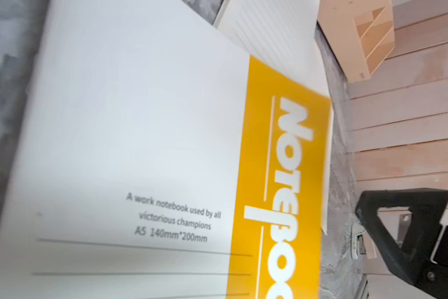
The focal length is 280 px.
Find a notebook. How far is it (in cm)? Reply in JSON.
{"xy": [159, 236], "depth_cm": 10.2}
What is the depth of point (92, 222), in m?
0.086
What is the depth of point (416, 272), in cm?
19.5
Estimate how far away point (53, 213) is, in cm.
7.9
